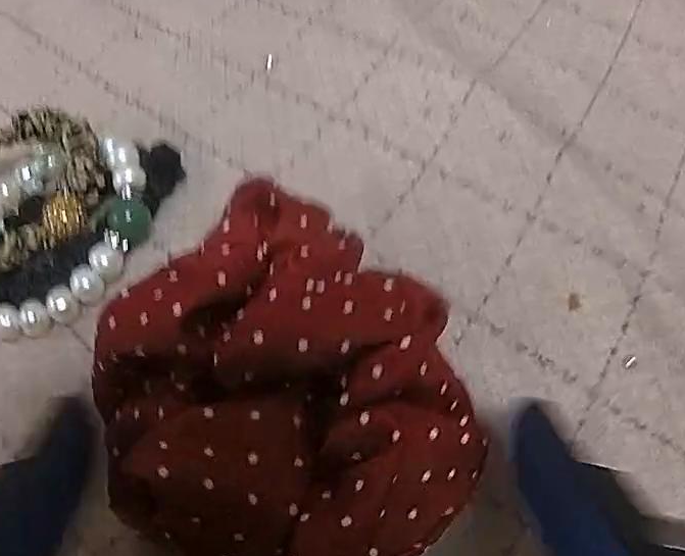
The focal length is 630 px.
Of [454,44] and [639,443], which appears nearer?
[639,443]

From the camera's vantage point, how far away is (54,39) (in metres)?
0.228

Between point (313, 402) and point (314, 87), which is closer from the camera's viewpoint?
point (313, 402)

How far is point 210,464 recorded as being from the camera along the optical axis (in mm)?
101

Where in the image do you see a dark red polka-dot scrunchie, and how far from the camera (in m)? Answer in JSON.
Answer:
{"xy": [293, 408], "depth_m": 0.109}

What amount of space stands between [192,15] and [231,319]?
0.508 feet

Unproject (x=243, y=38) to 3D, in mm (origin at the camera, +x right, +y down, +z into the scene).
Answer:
(-36, -87, 214)

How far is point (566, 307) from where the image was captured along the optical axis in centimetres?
14.8

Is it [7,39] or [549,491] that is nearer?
[549,491]

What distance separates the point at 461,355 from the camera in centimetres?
14.5

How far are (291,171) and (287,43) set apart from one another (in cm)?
6.1

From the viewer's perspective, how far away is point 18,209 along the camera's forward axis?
6.44 inches

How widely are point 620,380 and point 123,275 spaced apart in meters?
0.130

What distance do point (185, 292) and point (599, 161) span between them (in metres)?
0.123

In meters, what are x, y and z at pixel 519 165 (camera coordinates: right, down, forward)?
(0.051, -0.031, 0.172)

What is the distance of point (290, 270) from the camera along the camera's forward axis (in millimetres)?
122

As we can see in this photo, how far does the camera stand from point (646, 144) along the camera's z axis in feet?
0.567

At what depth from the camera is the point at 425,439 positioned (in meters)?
0.112
